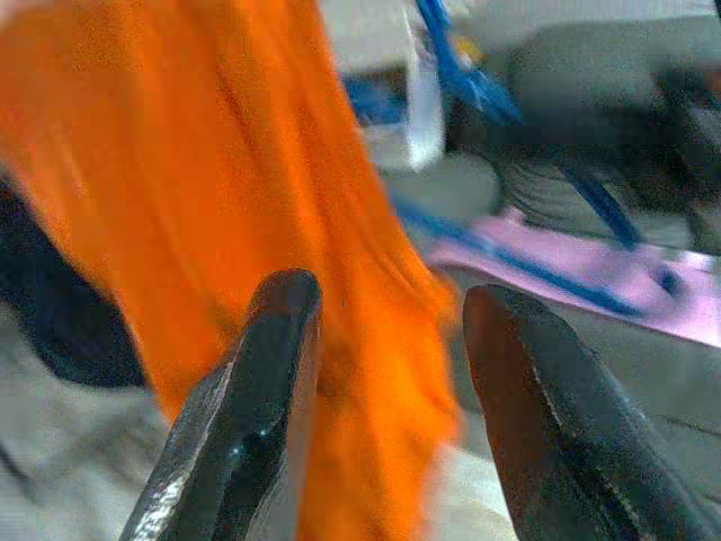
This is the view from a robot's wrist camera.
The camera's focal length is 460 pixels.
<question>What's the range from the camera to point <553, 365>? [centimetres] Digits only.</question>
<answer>6.7</answer>
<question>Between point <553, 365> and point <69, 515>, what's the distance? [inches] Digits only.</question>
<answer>42.7</answer>
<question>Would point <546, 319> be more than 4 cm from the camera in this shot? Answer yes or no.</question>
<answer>Yes.</answer>
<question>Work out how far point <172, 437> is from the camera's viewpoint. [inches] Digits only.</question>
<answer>2.5</answer>
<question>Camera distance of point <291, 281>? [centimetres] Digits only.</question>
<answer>9.5</answer>
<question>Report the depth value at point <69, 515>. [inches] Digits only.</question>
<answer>33.8</answer>
